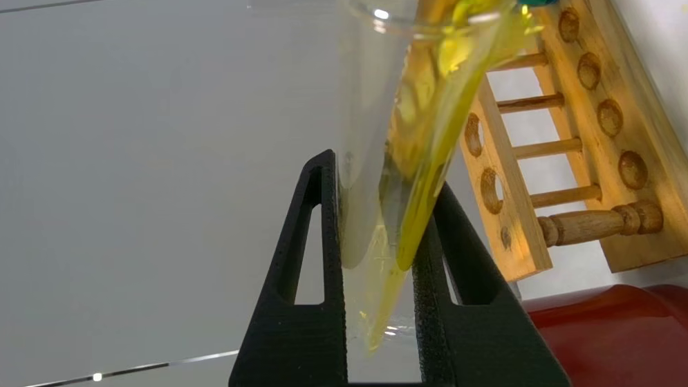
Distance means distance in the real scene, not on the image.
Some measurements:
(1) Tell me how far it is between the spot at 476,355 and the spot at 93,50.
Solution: 53.6 cm
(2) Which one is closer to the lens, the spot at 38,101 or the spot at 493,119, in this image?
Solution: the spot at 493,119
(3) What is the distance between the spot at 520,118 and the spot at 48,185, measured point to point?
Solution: 44.2 cm
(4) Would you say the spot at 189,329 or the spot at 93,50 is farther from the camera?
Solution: the spot at 93,50
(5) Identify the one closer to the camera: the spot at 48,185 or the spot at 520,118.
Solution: the spot at 520,118
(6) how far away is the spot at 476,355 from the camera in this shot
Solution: 7.3 cm
